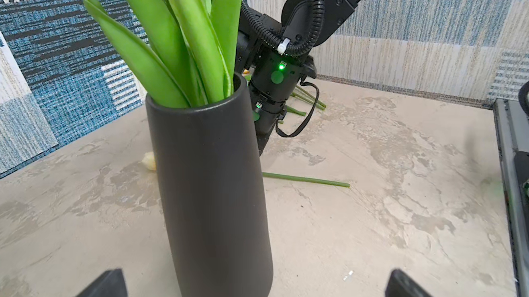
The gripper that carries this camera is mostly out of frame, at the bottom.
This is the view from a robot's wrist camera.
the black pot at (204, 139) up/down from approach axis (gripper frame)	0.7 centimeters up.
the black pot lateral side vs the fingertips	Left.
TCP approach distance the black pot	8.8 centimeters.
